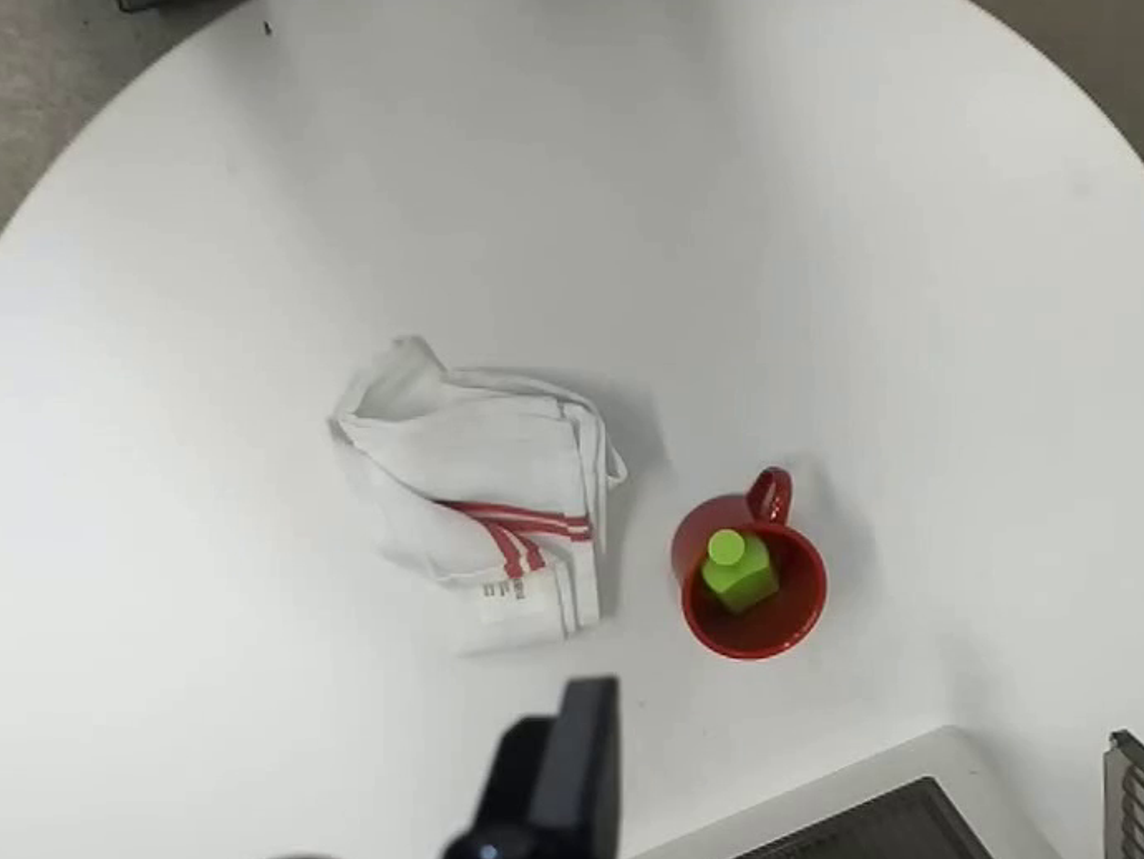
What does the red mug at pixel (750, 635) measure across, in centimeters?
9.2 cm or so.
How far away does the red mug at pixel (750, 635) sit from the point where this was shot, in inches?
32.4 in, roughly.
